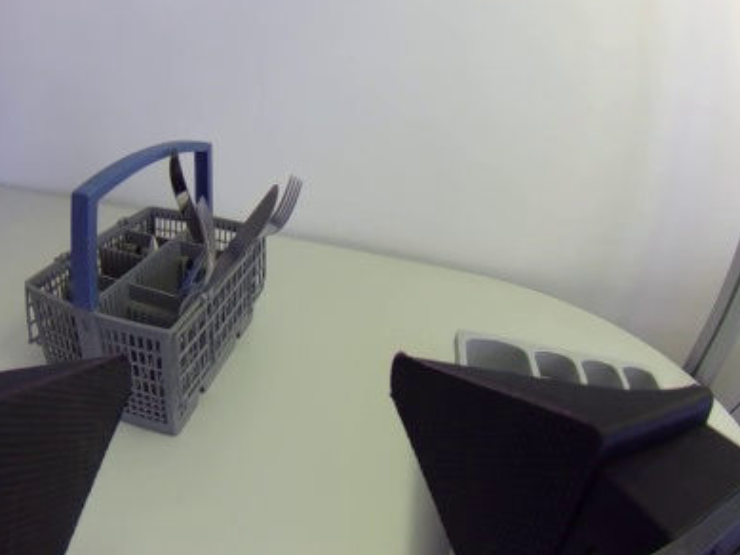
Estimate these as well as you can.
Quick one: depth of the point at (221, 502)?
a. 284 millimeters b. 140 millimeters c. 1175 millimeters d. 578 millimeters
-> a
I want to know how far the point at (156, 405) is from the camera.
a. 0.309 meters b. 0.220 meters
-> a
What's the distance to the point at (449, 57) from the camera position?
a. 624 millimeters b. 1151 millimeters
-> a
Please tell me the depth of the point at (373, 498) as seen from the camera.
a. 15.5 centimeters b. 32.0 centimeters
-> b
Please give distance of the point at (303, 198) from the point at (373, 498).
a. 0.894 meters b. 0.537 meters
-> b
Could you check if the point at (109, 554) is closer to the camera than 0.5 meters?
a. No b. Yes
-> b
